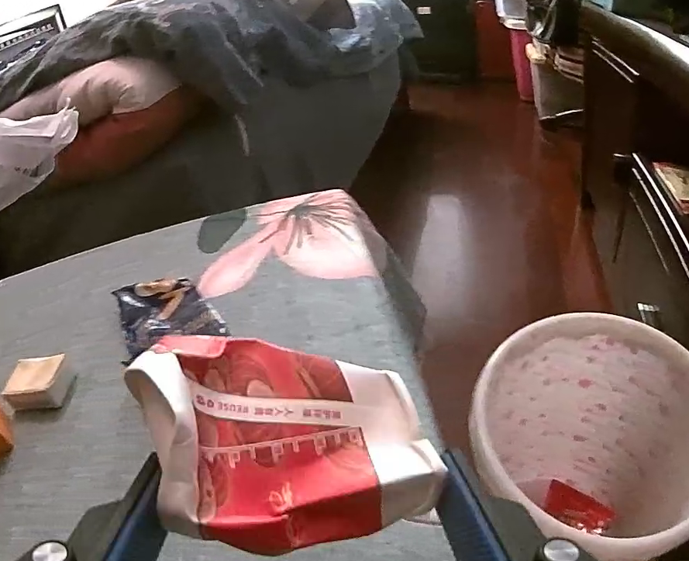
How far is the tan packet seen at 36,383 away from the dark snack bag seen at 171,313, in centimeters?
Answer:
The distance is about 11.2 cm.
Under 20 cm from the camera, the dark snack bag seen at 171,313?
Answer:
no
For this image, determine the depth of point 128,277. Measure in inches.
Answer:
Its depth is about 15.7 in.
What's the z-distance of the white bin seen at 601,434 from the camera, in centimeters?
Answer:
44.5 cm or so.
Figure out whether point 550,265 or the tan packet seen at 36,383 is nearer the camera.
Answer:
Going with the tan packet seen at 36,383.
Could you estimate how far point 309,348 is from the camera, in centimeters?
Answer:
Estimated at 29.0 cm.
